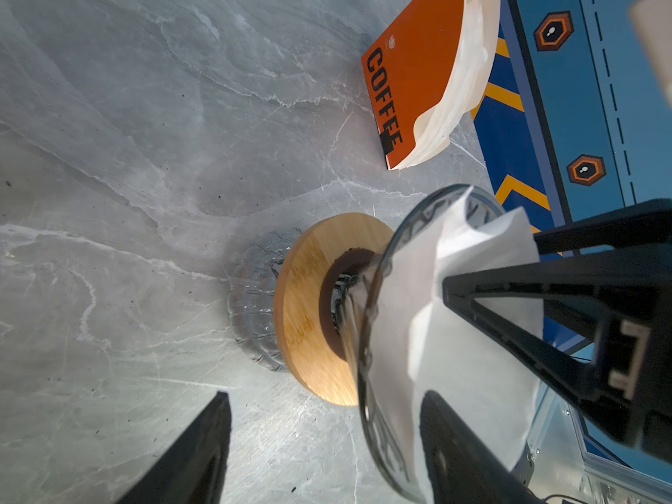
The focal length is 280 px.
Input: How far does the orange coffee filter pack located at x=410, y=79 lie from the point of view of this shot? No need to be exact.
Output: about 277 millimetres
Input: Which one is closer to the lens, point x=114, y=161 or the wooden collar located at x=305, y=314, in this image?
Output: the wooden collar located at x=305, y=314
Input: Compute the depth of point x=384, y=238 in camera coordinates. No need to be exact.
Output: about 176 millimetres
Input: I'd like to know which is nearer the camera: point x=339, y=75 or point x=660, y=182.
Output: point x=339, y=75
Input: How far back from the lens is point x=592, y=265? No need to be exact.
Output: about 103 millimetres
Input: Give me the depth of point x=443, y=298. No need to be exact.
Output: about 150 millimetres
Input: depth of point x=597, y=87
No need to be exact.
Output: about 405 millimetres
